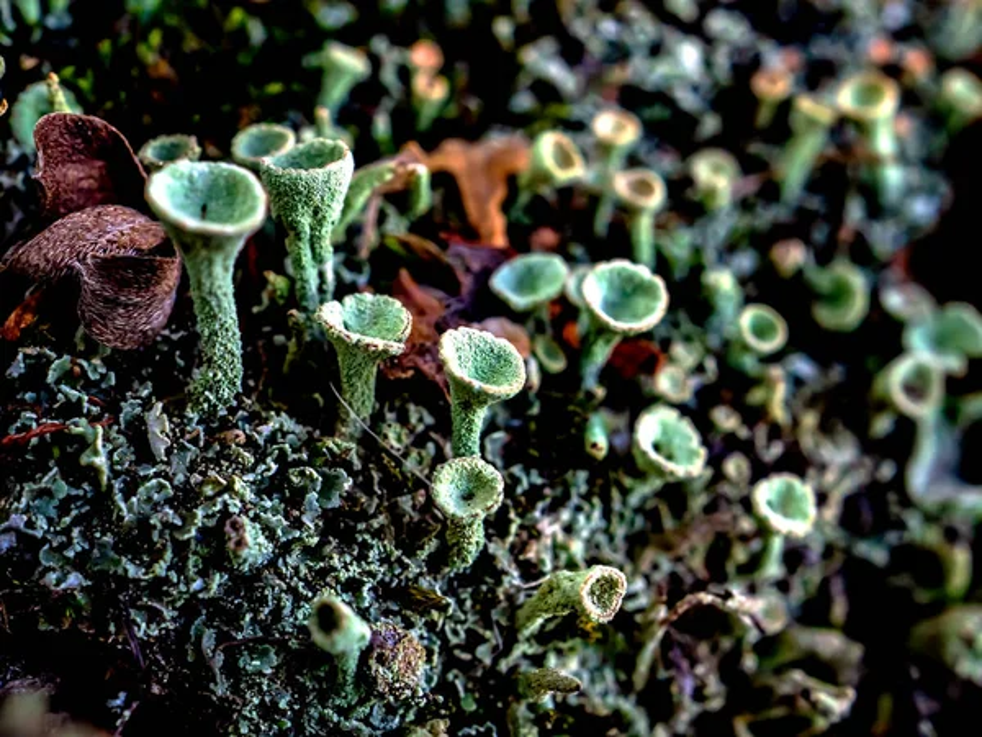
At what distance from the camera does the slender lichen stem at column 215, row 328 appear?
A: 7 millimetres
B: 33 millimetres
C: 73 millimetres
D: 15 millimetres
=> C
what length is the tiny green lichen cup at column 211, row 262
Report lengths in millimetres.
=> 12 millimetres.
